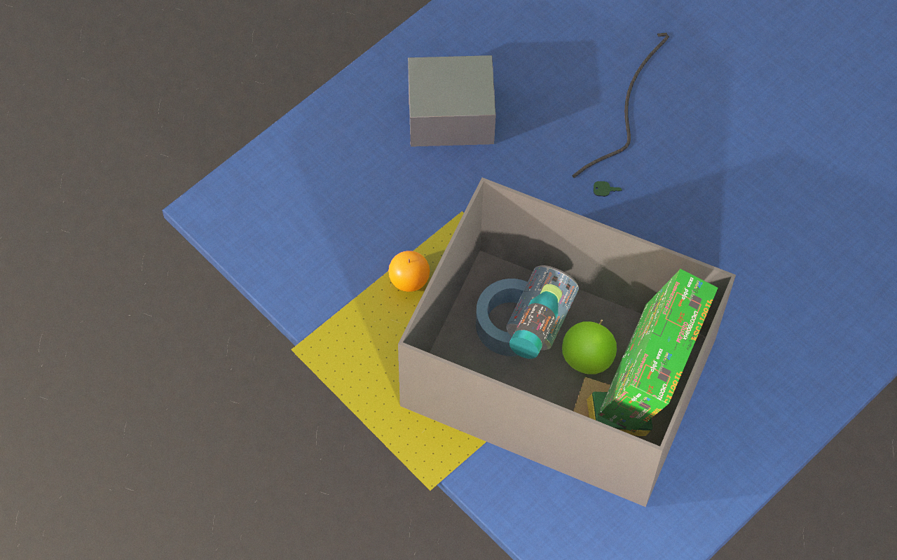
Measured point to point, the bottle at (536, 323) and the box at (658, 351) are 0.6 ft apart.
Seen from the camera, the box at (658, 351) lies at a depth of 8.5 ft.
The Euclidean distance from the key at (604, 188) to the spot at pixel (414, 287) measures 1.2 ft.
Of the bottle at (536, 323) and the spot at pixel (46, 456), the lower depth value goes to the bottle at (536, 323).
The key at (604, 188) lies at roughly 9.9 ft from the camera.
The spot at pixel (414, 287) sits 9.5 ft from the camera.
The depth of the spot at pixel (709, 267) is 8.8 ft.
